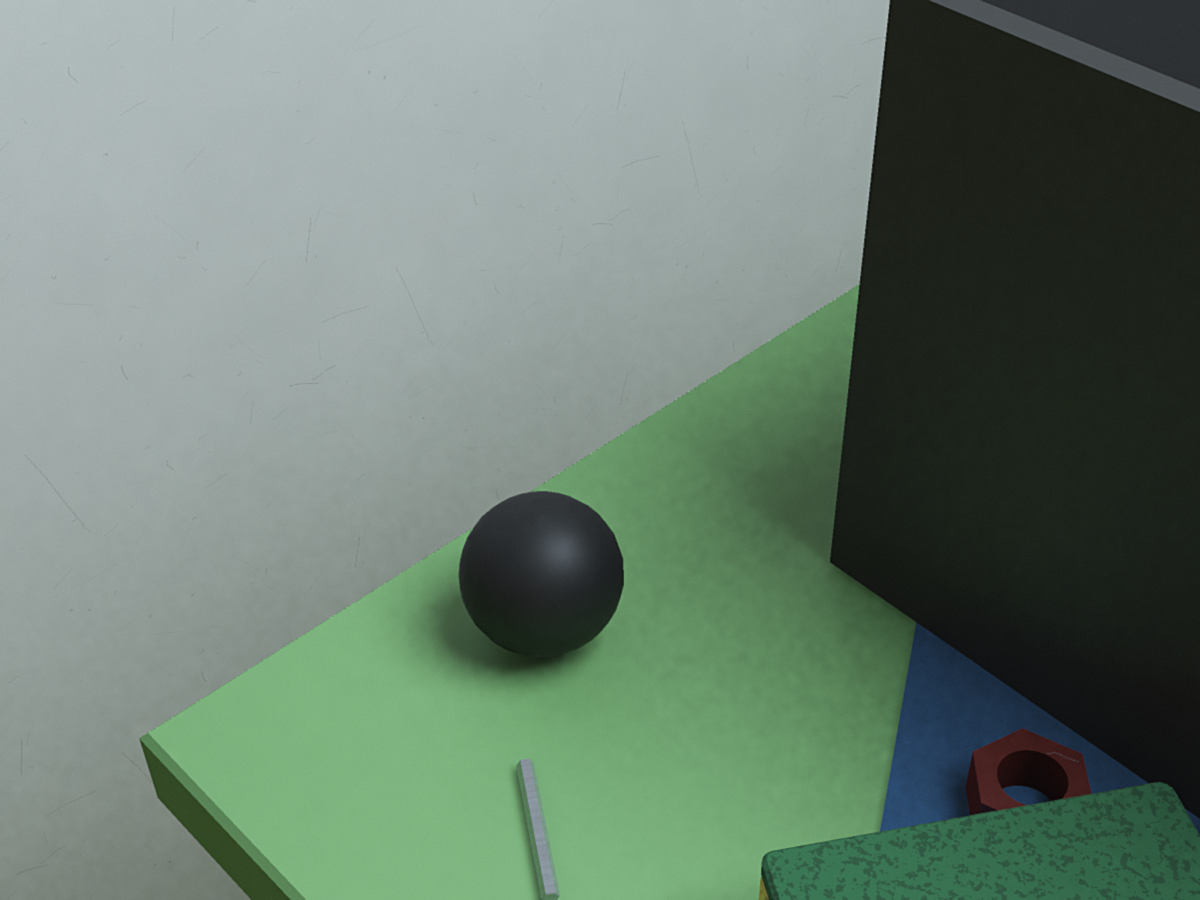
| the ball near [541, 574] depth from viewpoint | 15.9 in |
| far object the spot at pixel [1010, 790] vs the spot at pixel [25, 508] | the spot at pixel [25, 508] |
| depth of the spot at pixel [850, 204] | 42.8 in |
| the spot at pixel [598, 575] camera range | 16.1 in |
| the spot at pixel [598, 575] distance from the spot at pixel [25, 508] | 16.0 in |
